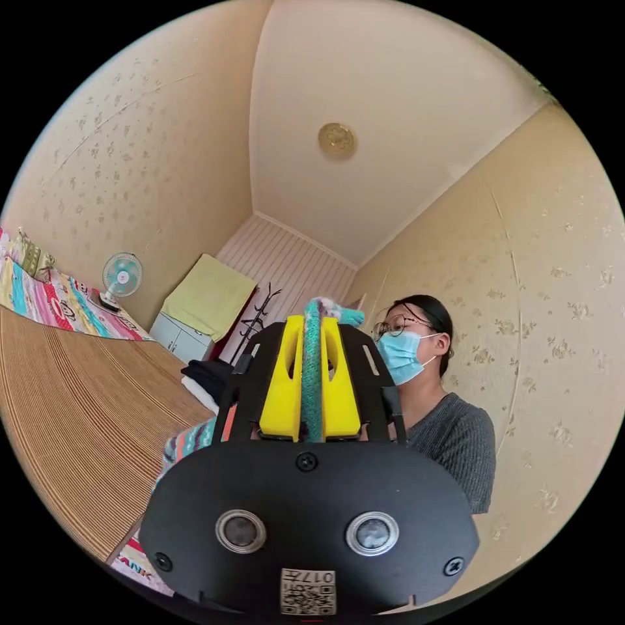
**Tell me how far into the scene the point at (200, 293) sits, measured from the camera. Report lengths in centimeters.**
275.1 cm

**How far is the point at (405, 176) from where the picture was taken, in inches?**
70.8 in

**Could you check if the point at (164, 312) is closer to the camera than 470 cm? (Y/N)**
Y

